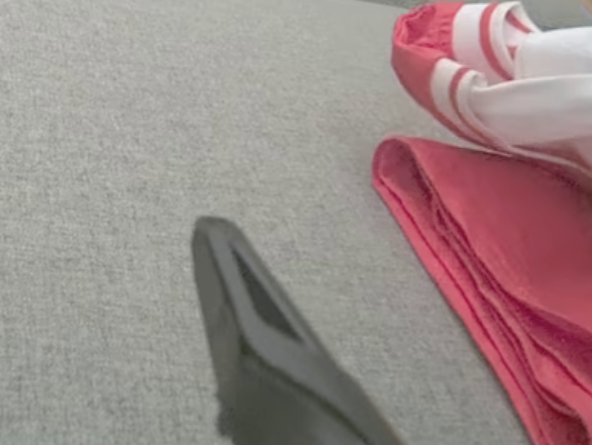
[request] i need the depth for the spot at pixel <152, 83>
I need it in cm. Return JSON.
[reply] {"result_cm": 29.9}
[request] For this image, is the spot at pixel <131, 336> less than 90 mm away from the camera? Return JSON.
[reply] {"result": false}
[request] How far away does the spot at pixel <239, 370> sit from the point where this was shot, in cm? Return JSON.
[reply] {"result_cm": 8.7}
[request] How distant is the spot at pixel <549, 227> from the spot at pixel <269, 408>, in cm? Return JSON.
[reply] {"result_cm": 20.8}
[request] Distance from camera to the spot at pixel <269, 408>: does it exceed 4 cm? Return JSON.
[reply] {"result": true}
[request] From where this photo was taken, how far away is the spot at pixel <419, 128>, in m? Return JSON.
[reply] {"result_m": 0.344}
